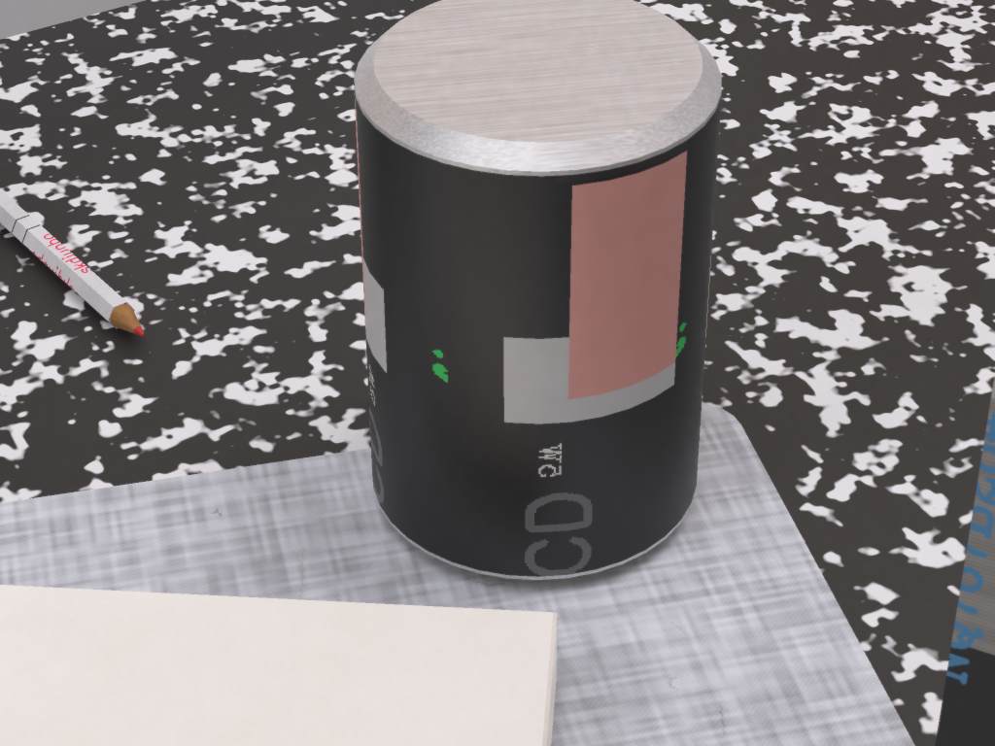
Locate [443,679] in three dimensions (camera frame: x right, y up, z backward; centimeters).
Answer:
(-1.0, -5.9, -42.5)

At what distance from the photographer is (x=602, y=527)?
468 millimetres

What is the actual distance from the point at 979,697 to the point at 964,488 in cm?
21.8

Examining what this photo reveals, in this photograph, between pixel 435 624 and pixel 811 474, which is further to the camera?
pixel 811 474

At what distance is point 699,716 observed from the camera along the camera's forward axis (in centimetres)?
44.6

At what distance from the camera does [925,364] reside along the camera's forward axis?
54.7cm

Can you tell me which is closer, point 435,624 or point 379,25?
point 435,624

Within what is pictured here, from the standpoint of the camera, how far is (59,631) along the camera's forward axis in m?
0.44

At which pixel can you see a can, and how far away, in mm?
(536,278), 427 mm

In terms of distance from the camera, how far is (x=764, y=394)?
0.54 meters

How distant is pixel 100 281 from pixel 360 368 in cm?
7.4

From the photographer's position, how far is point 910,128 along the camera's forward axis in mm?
642

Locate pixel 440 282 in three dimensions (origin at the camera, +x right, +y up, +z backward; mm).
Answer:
(-11, 18, -434)

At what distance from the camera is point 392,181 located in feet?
1.41

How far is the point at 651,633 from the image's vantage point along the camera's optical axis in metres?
0.47

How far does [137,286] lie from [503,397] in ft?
0.54

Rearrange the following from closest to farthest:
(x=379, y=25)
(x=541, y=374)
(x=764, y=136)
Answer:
(x=541, y=374) < (x=764, y=136) < (x=379, y=25)

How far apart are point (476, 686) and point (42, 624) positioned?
89 mm
